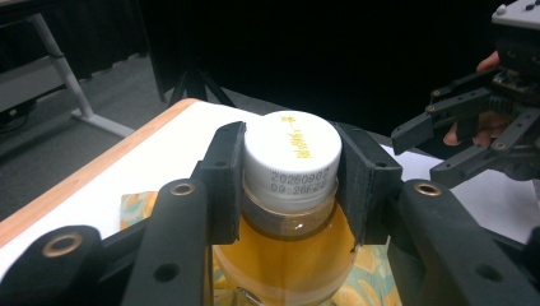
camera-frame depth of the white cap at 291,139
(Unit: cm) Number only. 9.7
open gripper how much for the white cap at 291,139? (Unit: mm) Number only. 31
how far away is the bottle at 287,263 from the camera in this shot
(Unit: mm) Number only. 98
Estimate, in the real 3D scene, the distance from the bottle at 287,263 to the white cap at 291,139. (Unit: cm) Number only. 4.4
